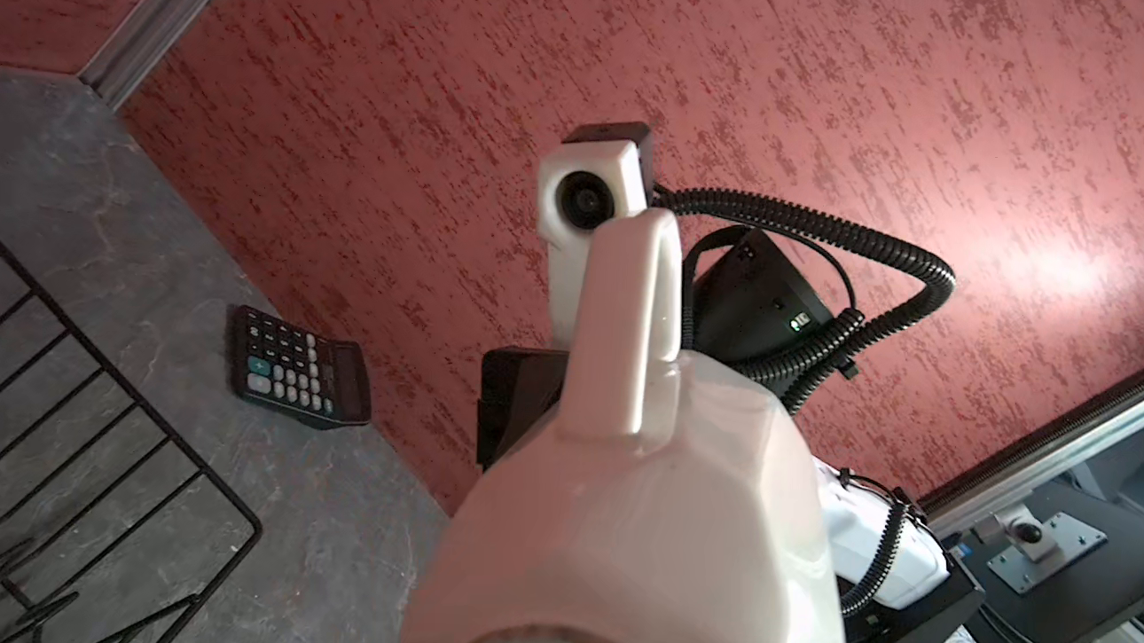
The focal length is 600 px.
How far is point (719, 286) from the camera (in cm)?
28.5
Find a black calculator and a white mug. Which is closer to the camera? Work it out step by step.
Black calculator: pixel (296, 372), depth ≈ 63.4 cm
White mug: pixel (621, 633), depth ≈ 7.8 cm
Comparison: 7.8 < 63.4
Answer: white mug
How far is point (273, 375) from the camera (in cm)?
60.7
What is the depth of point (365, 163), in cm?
71.3
